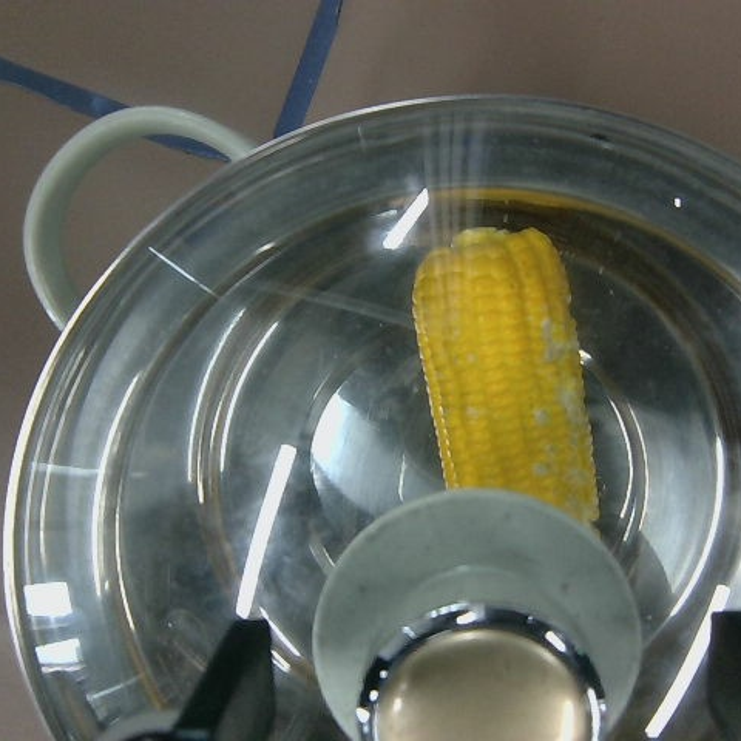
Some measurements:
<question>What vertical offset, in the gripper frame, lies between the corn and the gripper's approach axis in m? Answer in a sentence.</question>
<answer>The up/down move of the end effector in its own frame that lines it up with the corn is 0.063 metres up.</answer>
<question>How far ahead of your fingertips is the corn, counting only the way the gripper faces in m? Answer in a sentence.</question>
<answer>The fingertips would come level with the corn after a forward move of 0.065 metres.</answer>
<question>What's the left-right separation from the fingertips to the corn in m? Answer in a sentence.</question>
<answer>The lateral move that lines the hand up with the corn is 0.007 metres to the right.</answer>
